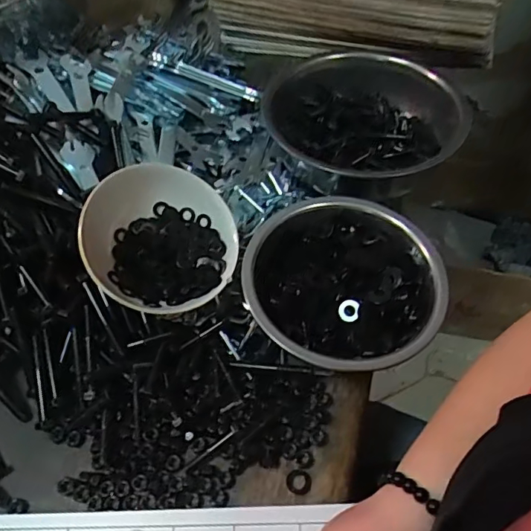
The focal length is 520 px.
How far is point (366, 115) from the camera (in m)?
0.557
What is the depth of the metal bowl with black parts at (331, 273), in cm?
46.6
